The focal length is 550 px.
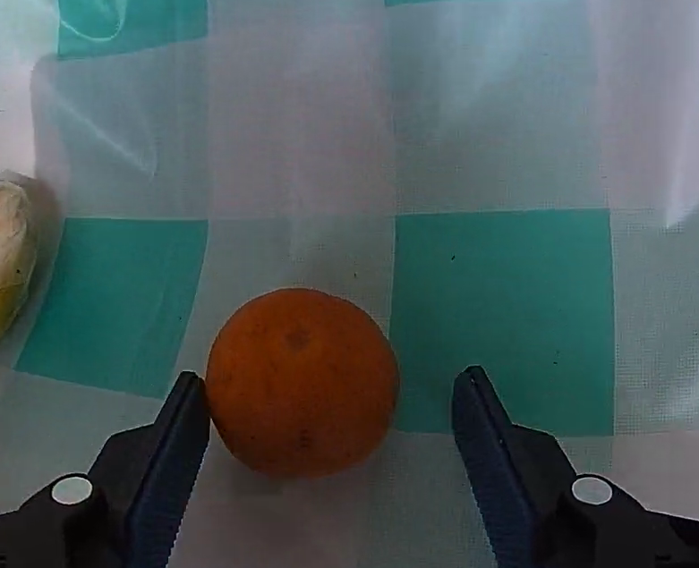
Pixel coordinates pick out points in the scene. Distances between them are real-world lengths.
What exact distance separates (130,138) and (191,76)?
0.098 feet

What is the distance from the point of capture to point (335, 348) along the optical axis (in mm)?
109

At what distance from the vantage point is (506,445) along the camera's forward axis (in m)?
0.09

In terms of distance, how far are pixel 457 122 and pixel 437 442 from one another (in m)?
0.08

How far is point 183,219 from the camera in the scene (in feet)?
0.55

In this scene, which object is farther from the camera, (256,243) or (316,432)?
(256,243)

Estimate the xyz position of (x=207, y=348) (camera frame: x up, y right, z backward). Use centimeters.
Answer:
(-1.8, -3.9, -14.7)

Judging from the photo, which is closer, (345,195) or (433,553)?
(433,553)

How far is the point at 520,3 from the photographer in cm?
12.7

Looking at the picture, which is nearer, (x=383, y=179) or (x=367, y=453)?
(x=367, y=453)

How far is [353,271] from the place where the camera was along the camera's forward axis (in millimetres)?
148

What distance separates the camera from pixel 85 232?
0.17 meters

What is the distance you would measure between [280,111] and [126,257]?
6.7cm

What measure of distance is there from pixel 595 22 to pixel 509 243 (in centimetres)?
6.4

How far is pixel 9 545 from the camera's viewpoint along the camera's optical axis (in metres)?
0.06

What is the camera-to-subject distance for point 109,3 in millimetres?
152

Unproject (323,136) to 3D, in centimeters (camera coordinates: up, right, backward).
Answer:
(4.1, -0.7, -15.1)
